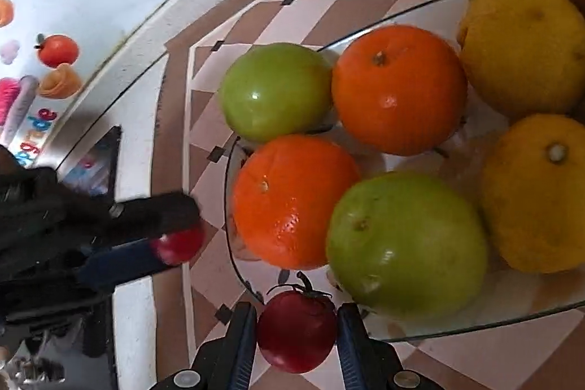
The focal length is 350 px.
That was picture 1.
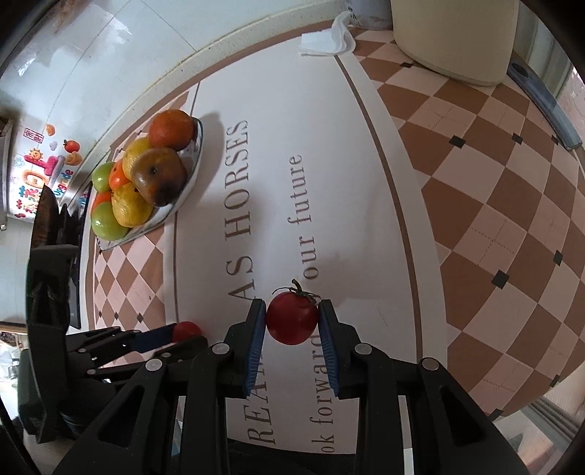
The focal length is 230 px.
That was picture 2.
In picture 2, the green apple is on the left.
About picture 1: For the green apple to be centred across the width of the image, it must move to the left.
